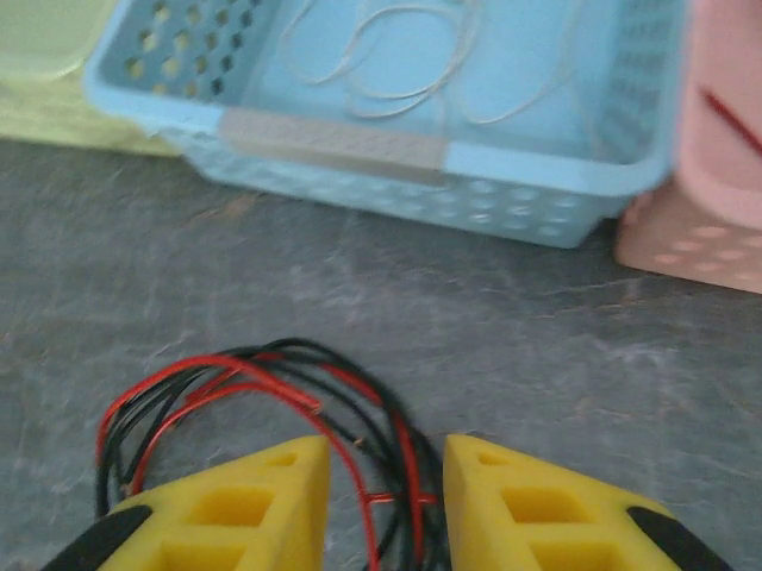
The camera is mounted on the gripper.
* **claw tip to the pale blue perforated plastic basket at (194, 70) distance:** 0.212 m.
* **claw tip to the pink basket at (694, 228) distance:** 0.127 m.
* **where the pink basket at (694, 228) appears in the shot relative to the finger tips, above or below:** Above.
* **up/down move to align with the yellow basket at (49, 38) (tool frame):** Up by 0.083 m.
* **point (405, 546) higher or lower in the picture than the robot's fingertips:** Lower.
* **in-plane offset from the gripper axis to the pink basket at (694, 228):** Right by 0.100 m, up by 0.022 m.
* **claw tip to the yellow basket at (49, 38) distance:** 0.361 m.
